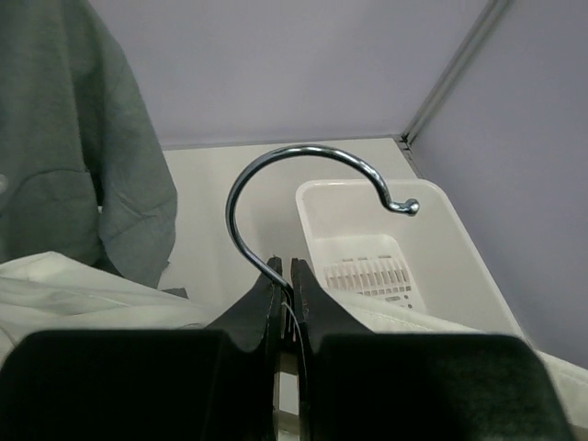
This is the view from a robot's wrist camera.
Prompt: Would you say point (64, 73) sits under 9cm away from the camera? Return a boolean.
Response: False

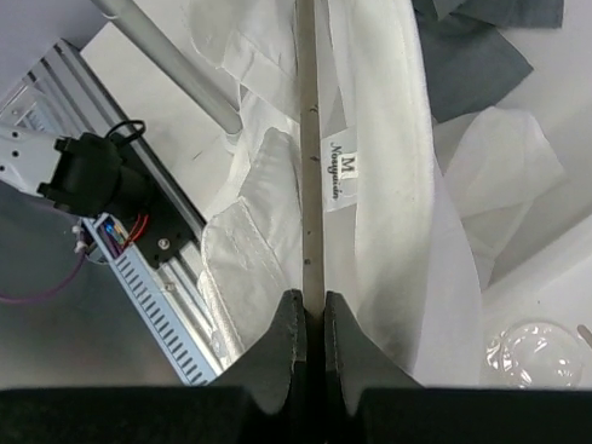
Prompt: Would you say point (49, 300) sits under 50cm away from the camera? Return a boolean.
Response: False

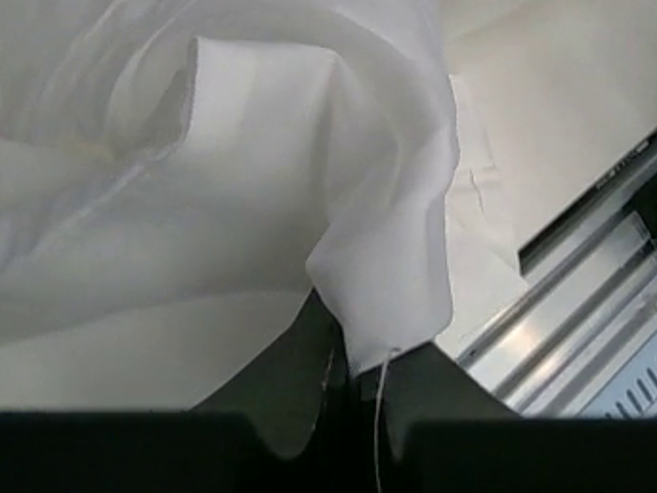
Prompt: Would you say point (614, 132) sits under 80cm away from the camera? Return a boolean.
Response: True

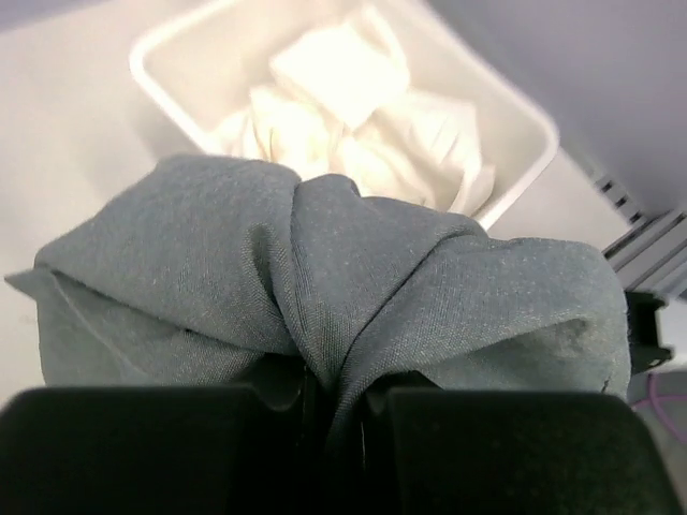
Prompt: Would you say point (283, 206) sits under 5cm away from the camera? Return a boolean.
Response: False

